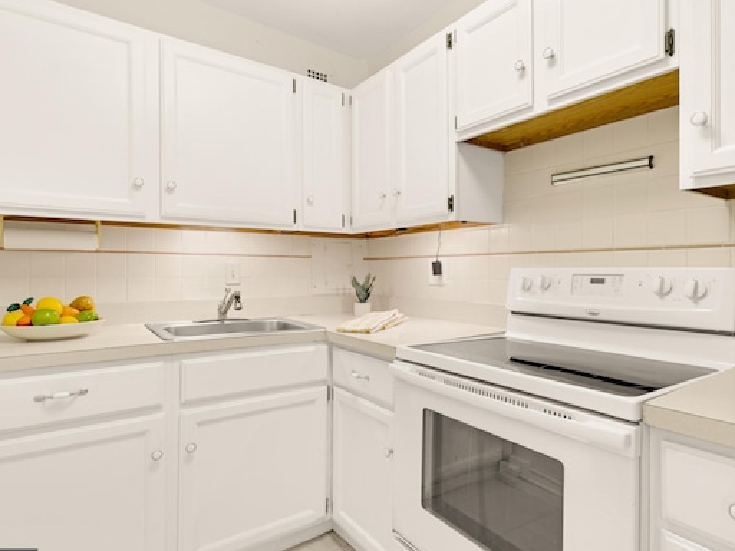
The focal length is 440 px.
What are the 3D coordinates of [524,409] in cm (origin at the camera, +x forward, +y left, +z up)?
(101, -37, -32)

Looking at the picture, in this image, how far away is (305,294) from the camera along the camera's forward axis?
103 inches

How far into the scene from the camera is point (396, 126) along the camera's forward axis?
2.06 m

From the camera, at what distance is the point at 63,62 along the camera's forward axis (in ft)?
5.68

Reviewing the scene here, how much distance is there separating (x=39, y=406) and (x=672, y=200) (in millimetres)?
2082

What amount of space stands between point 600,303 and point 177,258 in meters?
1.93

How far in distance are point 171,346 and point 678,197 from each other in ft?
5.83

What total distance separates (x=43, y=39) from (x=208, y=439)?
160 centimetres

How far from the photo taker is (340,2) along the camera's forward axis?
7.39 feet

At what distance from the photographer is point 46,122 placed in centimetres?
171

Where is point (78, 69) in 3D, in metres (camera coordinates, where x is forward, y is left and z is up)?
(1.76, 1.10, 0.79)

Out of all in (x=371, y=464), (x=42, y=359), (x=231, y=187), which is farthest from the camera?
(x=231, y=187)

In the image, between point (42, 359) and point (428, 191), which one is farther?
point (428, 191)

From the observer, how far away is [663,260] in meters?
1.35

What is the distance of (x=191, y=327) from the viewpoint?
2.12 metres

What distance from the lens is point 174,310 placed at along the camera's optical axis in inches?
88.2

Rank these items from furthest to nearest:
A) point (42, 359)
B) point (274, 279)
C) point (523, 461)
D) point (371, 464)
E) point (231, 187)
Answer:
point (274, 279), point (231, 187), point (371, 464), point (42, 359), point (523, 461)

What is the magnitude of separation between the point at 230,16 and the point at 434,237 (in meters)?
1.61

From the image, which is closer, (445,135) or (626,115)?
(626,115)

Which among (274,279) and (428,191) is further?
(274,279)

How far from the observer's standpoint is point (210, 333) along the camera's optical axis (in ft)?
7.23

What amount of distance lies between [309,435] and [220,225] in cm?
102

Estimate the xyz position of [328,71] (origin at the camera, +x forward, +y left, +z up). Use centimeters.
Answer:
(275, 24, 127)
